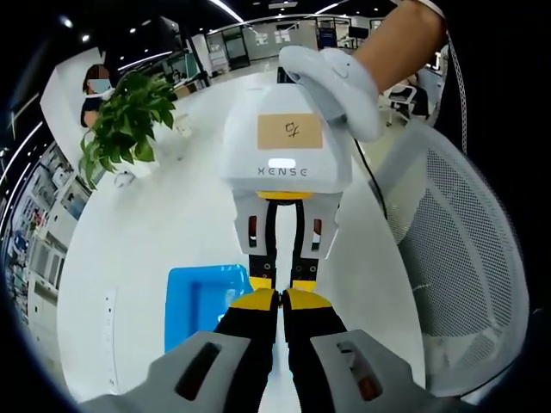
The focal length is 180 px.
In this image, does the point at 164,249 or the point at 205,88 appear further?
the point at 205,88

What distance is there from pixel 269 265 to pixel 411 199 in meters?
0.272

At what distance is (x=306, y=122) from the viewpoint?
65 mm

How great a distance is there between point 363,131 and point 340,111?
0.54 inches

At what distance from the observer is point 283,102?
66 mm

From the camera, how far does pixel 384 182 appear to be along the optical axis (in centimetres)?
30.1

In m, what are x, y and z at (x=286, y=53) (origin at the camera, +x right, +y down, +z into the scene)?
(0.003, -0.071, 0.062)

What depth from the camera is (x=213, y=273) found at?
22.1 centimetres

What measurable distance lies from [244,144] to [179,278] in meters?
0.246

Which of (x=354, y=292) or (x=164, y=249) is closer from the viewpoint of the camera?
(x=354, y=292)

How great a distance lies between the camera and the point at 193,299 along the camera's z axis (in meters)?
0.235

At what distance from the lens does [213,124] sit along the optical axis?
622 mm

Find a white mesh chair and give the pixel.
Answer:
[456,258]

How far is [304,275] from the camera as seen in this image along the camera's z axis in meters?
0.146

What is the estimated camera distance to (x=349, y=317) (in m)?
0.195

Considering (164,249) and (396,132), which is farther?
(396,132)

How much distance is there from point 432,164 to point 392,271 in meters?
0.179

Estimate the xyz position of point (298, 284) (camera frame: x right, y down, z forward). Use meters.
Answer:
(0.017, 0.067, 0.147)
